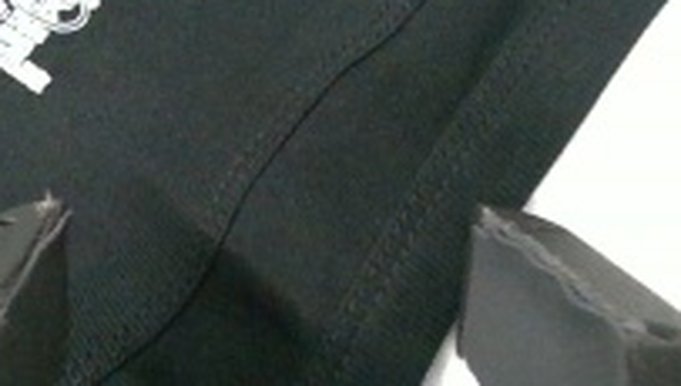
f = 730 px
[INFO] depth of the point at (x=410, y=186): 12 cm
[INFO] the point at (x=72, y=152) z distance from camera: 13 cm
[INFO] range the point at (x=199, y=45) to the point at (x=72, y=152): 3 cm
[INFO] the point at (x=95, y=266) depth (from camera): 12 cm
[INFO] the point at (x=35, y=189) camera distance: 13 cm
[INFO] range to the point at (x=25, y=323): 7 cm
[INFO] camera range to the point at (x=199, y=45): 13 cm
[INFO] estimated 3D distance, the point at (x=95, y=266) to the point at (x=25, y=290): 5 cm
